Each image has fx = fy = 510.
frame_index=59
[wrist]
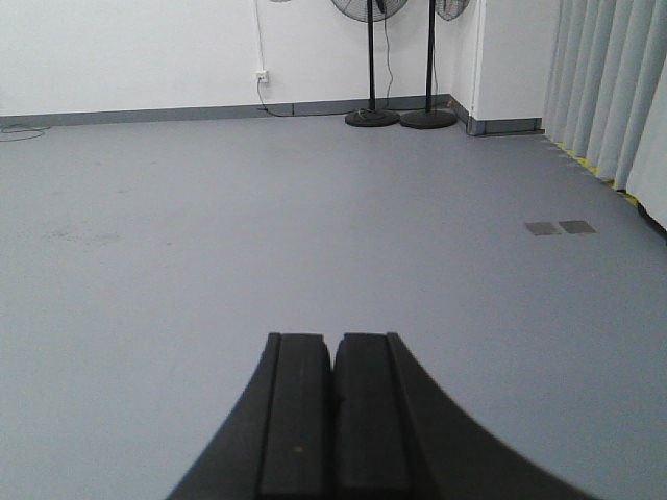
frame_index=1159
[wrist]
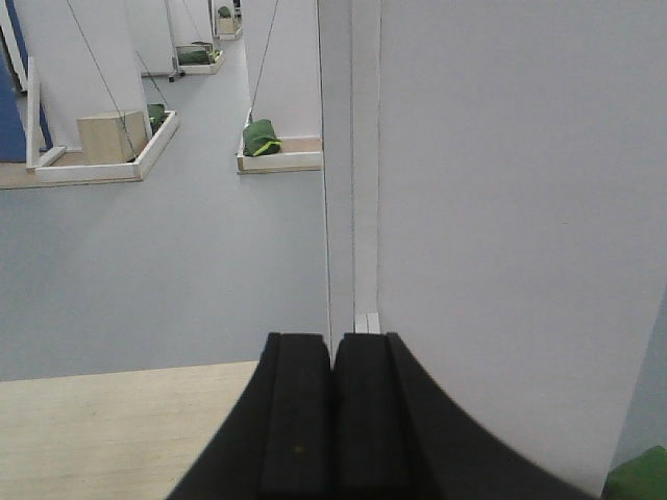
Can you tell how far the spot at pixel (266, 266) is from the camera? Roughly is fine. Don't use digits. nine feet
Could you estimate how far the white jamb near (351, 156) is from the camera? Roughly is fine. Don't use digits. two feet
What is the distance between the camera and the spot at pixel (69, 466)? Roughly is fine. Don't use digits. four feet
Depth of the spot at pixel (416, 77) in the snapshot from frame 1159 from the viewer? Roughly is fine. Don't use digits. two feet
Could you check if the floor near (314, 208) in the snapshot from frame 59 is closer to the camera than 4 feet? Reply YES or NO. NO
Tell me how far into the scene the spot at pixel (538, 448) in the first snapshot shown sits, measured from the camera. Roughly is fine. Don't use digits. four feet
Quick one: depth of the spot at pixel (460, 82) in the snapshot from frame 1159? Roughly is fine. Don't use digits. two feet
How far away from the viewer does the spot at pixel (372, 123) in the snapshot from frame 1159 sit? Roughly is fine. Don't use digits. two feet
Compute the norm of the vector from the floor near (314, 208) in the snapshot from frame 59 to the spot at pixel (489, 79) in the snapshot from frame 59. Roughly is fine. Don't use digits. five feet
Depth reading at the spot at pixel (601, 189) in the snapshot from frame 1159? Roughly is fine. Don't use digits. two feet
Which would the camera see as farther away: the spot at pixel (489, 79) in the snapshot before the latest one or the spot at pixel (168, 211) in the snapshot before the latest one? the spot at pixel (489, 79) in the snapshot before the latest one
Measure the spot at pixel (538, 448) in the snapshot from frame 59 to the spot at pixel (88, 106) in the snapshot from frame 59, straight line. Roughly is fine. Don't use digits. twelve feet
